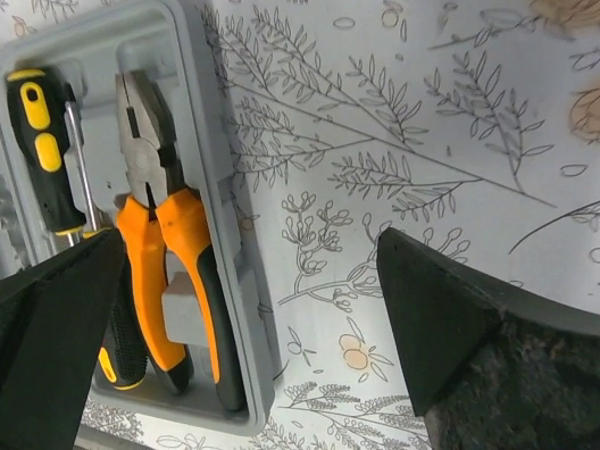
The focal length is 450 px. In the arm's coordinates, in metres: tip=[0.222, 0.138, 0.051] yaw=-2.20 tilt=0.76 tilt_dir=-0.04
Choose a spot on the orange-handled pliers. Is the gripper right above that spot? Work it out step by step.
Orange-handled pliers: pixel (161, 217)
Going straight down, the gripper lands at: (301, 199)
Gap right in the picture ~ -0.054 m
Gap up in the picture ~ -0.008 m
Picture right, in the arm's axes = (cos(yaw), sin(yaw)) = (cos(-2.20), sin(-2.20)) = (-0.589, -0.808)
Picture up, in the arm's axes = (-sin(yaw), cos(yaw)) = (0.808, -0.589)
Move = gap right * picture right + gap up * picture up = -0.054 * (-0.589, -0.808) + (-0.008) * (0.808, -0.589) = (0.025, 0.048) m
Goal = tip + move = (0.222, 0.138) + (0.025, 0.048) = (0.247, 0.186) m
Distance to move = sqrt(0.025**2 + 0.048**2) = 0.054 m
Lined up (within 0.02 m)? 0.054 >= 0.02, so no
